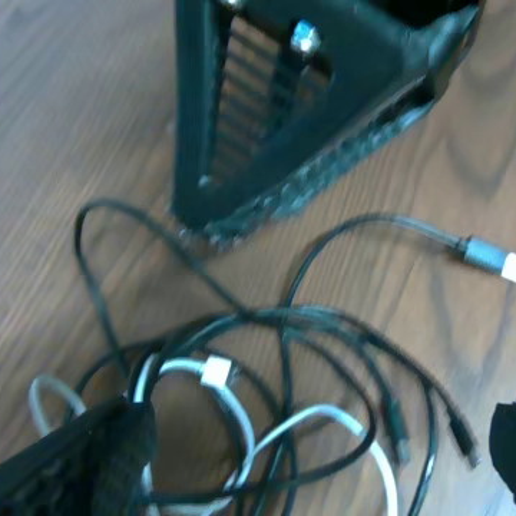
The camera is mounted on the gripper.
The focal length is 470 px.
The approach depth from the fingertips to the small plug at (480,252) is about 8.0 inches.
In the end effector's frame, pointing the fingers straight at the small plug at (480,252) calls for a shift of 4.0 inches to the right and 2.3 inches down.
